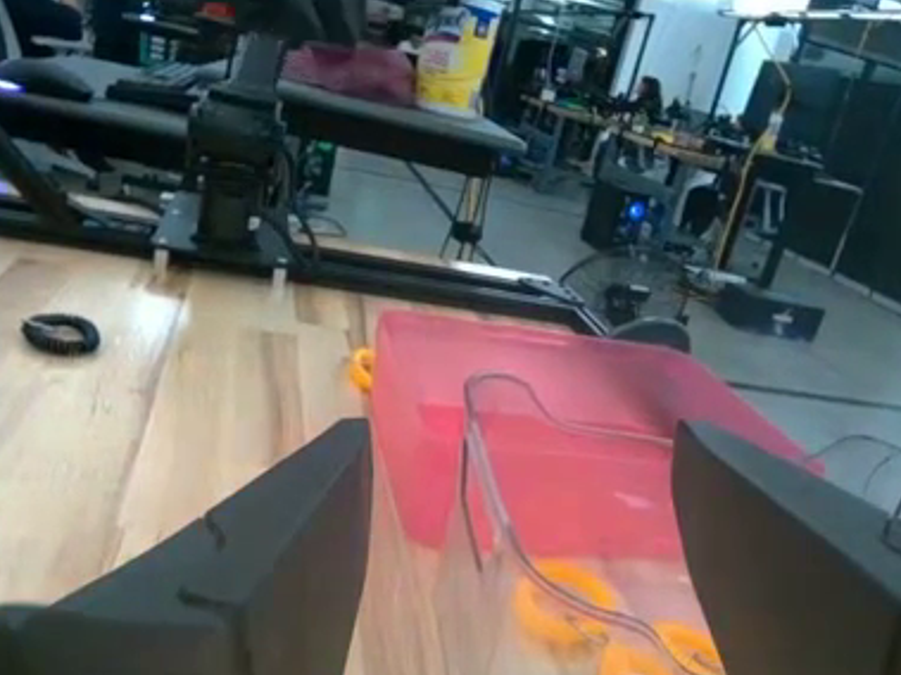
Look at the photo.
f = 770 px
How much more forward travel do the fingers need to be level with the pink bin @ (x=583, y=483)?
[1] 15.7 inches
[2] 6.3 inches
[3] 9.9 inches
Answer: [3] 9.9 inches
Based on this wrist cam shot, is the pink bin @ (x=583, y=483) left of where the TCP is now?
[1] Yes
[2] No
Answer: [2] No
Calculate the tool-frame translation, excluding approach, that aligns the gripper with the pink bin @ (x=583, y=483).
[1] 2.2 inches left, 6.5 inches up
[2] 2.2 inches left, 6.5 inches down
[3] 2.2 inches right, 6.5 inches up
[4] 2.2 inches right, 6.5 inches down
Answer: [4] 2.2 inches right, 6.5 inches down
